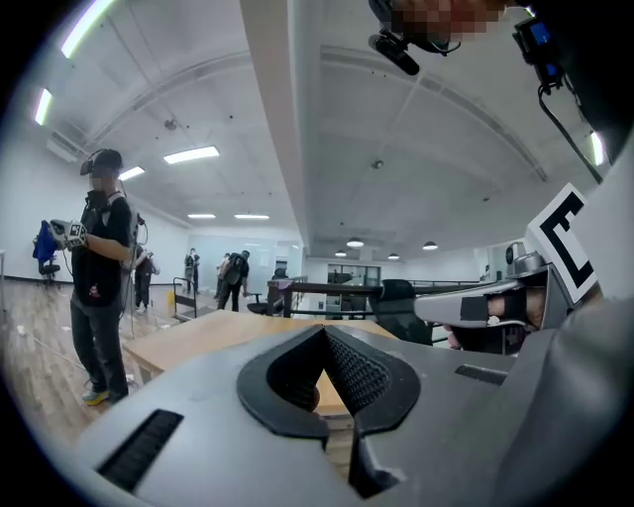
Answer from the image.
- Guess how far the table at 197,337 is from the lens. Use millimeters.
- 556 millimeters
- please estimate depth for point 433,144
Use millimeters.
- 2013 millimeters
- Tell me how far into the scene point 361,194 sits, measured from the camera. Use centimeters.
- 384.3 centimeters
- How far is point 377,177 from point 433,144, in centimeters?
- 140.7 centimeters
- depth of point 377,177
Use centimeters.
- 317.4 centimeters
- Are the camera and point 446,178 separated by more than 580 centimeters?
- no
